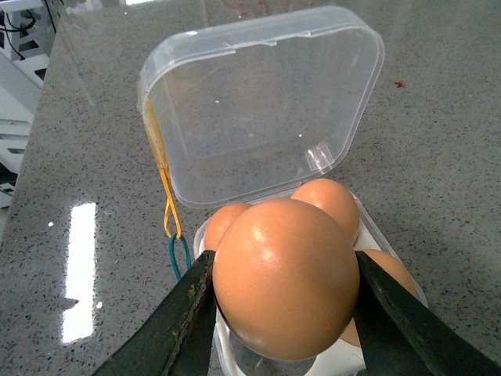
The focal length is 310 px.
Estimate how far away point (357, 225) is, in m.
0.171
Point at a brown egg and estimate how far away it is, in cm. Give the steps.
Position in the image: (286, 266)
Endpoints: (232, 224), (340, 333)
Size in pixels = sqrt((340 - 232)^2 + (333 - 224)^2) = 153 px
Physical size: about 3.9 cm
Depth = focal length * physical size / size in pixels = 310 * 3.9 / 153 = 7.9 cm
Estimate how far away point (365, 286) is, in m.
0.084
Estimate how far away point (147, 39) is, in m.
0.445
